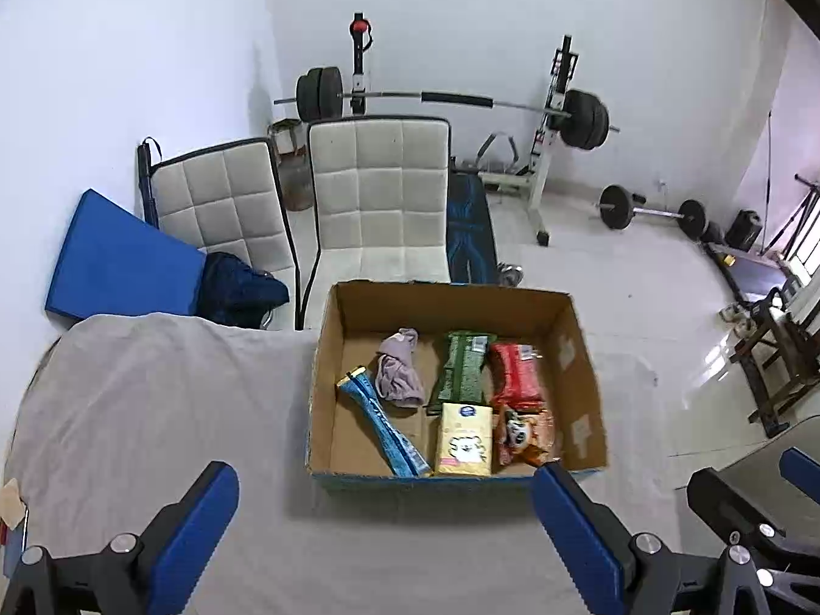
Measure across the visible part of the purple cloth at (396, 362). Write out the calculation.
Physical size ~ 11.0 cm
Edges: (393, 333), (402, 408)
Size in pixels = sqrt((402 - 393)**2 + (408 - 333)**2) = 76 px
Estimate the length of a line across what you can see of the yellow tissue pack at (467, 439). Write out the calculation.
Physical size ~ 7.0 cm
Edges: (438, 438), (492, 441)
Size in pixels = sqrt((492 - 438)**2 + (441 - 438)**2) = 54 px
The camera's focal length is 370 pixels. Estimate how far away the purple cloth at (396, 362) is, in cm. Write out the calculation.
Depth = focal length * physical size / size in pixels = 370 * 11.0 / 76 = 53.6 cm
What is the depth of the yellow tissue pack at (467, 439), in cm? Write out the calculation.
Depth = focal length * physical size / size in pixels = 370 * 7.0 / 54 = 48.0 cm
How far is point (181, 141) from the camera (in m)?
1.031
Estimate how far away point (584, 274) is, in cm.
177.4
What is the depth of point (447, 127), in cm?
91.6
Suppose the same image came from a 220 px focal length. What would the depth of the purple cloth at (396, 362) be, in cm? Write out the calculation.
Depth = focal length * physical size / size in pixels = 220 * 11.0 / 76 = 31.8 cm
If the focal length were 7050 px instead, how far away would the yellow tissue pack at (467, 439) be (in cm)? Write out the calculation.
Depth = focal length * physical size / size in pixels = 7050 * 7.0 / 54 = 913.9 cm
